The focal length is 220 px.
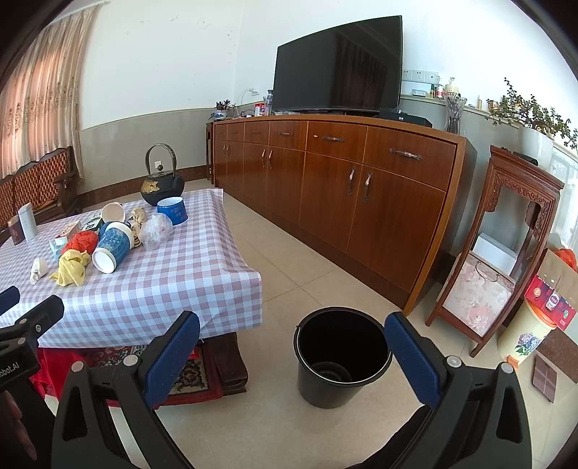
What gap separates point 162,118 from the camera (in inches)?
79.81

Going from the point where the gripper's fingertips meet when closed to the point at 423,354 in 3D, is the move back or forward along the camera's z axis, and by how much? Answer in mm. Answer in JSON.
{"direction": "back", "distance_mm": 59}

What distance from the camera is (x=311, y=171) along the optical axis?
3.714ft

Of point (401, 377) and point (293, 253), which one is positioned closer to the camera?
point (401, 377)

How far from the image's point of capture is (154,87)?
1.756 m

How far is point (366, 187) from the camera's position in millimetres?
887

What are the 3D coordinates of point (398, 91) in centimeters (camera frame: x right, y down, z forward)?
(54.3, -80.0, 82.0)

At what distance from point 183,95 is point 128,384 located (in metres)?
3.082

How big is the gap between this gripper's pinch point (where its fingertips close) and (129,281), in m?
0.313

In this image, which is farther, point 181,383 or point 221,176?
point 221,176

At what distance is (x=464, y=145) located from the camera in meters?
0.504

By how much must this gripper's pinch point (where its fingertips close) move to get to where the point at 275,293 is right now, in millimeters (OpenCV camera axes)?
(-72, 162, 839)

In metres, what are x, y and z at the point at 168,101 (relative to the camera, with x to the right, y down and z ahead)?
(-1.514, -1.813, 1.954)

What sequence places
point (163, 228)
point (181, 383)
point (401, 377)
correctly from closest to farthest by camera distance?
point (163, 228) → point (181, 383) → point (401, 377)

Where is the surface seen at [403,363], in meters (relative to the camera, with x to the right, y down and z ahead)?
(0.052, 0.053, 0.083)

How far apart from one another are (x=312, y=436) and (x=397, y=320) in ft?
1.963

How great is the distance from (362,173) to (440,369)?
93.8 centimetres

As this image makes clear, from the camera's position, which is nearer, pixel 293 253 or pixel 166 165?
pixel 293 253

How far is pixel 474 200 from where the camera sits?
32.41 inches

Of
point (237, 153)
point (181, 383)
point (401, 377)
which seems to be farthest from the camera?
point (237, 153)

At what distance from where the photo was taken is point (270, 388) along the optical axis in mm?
583

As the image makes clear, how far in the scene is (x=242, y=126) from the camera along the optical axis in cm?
157.6

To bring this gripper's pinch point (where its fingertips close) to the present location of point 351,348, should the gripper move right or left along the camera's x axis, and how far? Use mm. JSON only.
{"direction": "right", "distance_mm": 181}

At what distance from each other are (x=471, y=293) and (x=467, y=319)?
0.119m

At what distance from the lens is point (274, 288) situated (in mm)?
999

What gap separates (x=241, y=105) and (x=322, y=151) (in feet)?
6.254

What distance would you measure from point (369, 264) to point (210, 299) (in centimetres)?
82.6
